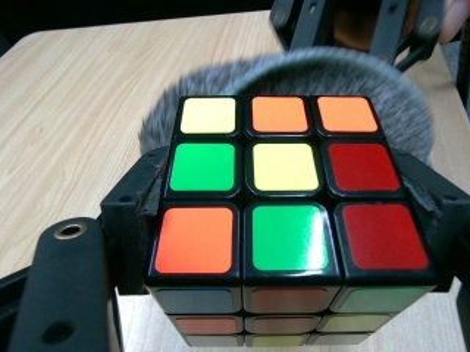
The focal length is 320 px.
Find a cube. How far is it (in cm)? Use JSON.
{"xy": [287, 182], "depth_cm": 7.8}
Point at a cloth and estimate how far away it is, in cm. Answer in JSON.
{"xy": [382, 81], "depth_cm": 12.0}
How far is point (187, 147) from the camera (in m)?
0.085
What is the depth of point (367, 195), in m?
0.075
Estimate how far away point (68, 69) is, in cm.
43.1
